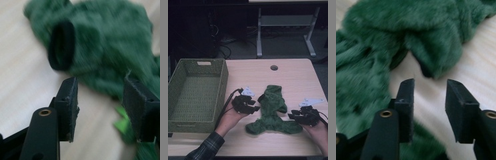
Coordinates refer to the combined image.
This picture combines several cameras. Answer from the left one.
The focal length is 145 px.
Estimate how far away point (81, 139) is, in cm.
15.6
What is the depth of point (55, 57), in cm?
16.7
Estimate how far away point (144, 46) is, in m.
0.16
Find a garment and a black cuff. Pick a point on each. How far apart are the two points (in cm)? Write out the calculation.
Garment: pixel (120, 50), depth: about 15.4 cm
Black cuff: pixel (61, 45), depth: about 16.8 cm
Difference across the image: about 6.5 cm
Depth difference = 16.8 - 15.4 = 1.4 cm
Distance = sqrt(difference across the image^2 + depth difference^2) = sqrt(6.5^2 + 1.4^2) = 6.6 cm
